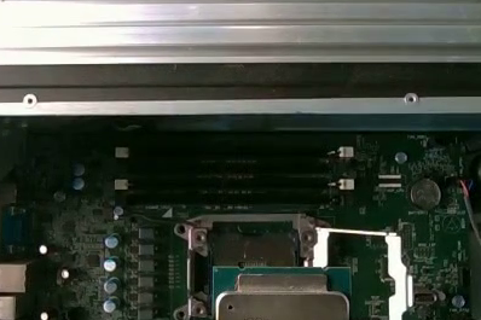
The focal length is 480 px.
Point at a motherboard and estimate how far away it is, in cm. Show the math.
Position in the image: (126, 220)
Endpoints: (0, 255), (468, 262)
Size in pixels = sqrt((468 - 0)^2 + (262 - 255)^2) = 468 px
True size ≈ 30.3 cm
Distance = focal length * true size / size in pixels = 480 * 30.3 / 468 = 31.1 cm
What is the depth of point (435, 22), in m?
0.347
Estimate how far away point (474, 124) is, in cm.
29.1
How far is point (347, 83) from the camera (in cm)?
17.1
